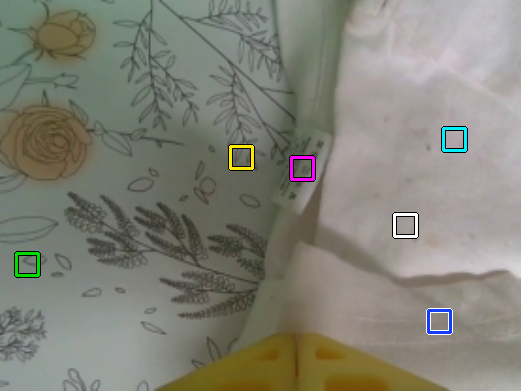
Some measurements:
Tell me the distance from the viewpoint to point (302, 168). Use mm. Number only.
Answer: 150
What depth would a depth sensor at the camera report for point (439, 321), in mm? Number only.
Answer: 154
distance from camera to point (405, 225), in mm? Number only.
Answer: 156
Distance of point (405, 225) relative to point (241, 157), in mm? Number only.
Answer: 69
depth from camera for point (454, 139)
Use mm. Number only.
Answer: 163
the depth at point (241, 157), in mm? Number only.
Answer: 157
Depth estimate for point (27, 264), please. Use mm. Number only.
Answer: 141
